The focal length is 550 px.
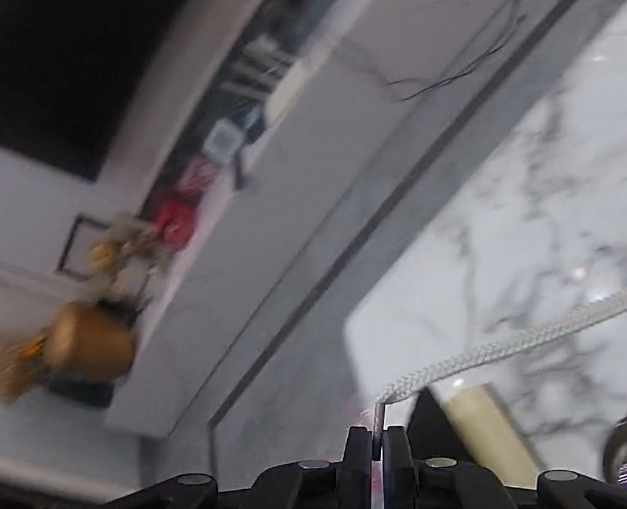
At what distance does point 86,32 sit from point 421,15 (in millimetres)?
927

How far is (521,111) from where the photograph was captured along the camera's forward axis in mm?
1147

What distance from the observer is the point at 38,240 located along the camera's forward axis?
6.265ft

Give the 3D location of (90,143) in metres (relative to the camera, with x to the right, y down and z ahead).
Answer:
(-0.705, -0.357, 1.614)

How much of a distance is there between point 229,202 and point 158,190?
1.225 feet

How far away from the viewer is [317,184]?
1652 mm

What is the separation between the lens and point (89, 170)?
1.672 metres

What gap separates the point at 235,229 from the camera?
171.8 cm

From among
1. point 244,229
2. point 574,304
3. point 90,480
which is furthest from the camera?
point 90,480

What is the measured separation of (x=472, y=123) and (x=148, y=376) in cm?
154.9

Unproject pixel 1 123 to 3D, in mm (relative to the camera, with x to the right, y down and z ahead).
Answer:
(-988, -428, 1500)

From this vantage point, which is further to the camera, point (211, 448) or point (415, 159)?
point (211, 448)

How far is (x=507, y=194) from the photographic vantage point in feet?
1.718

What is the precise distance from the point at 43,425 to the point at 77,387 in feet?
1.033

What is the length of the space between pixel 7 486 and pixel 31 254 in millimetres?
1052

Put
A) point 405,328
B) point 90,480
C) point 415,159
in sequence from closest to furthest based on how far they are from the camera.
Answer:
point 405,328 < point 415,159 < point 90,480

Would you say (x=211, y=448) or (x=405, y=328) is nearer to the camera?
(x=405, y=328)

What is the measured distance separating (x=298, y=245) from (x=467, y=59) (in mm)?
789

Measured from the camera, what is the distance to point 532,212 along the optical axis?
1.598 feet

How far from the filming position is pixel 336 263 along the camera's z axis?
1.609 meters

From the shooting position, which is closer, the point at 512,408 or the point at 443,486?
the point at 443,486

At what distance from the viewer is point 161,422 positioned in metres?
2.303

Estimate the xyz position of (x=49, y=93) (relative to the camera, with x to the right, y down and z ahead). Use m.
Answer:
(-0.800, -0.495, 1.477)
